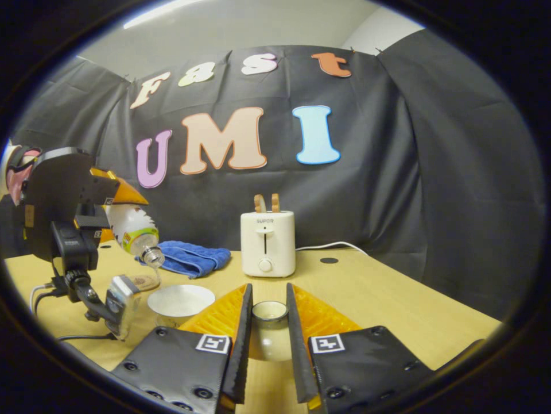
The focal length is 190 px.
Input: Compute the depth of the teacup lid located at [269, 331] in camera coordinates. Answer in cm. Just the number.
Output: 10.0
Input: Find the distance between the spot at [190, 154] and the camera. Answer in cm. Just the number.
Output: 77.4
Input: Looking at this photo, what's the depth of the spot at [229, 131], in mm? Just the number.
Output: 758
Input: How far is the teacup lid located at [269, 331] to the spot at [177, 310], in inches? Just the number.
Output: 5.5
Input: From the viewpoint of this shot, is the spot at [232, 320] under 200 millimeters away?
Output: yes
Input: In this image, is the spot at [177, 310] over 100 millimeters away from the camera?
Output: yes
